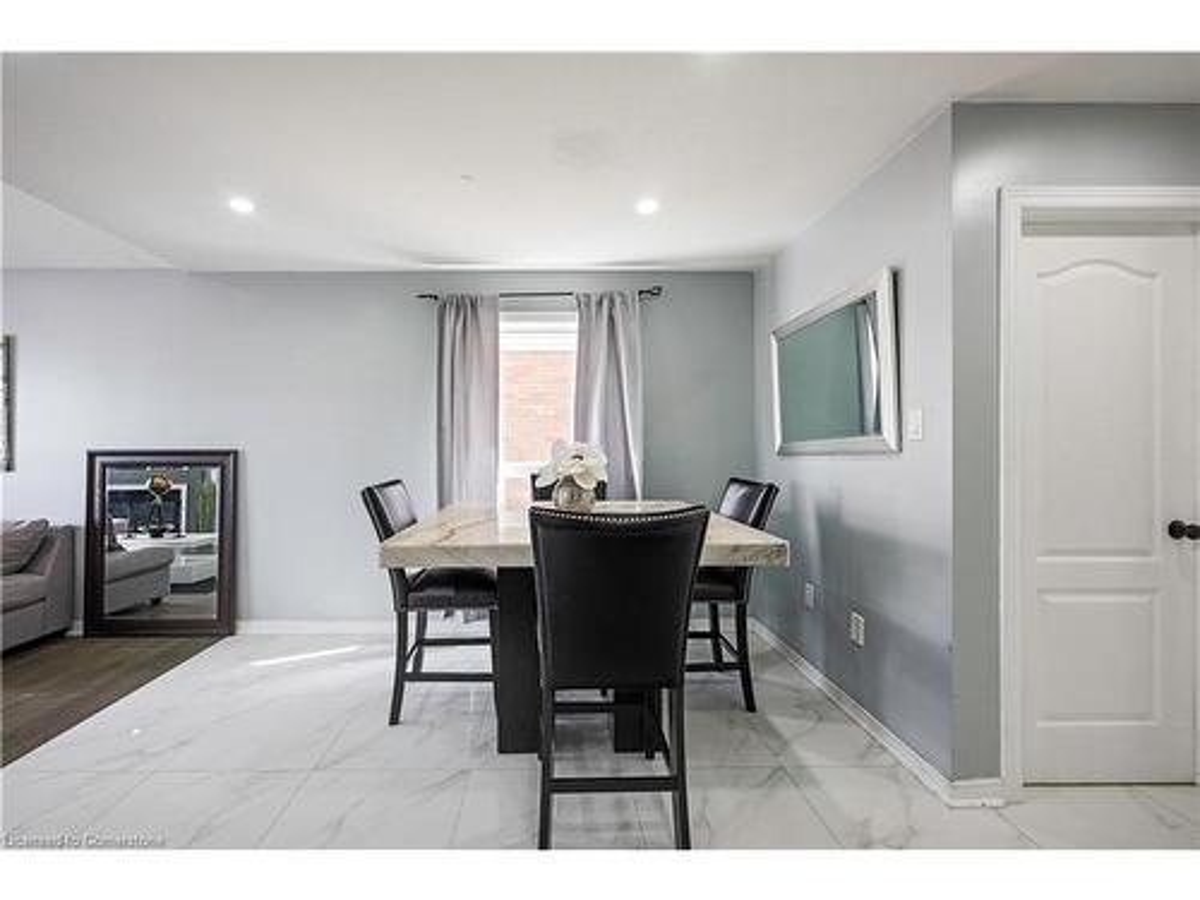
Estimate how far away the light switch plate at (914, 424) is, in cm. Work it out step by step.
Opposite edges: (914, 407), (914, 441)
Actual size ≈ 12.1 cm
Size in pixels = 441 − 407 = 34 px
Focal length ≈ 650 px
Depth = focal length × actual size / size in pixels = 650 × 12.1 / 34 = 231.3 cm
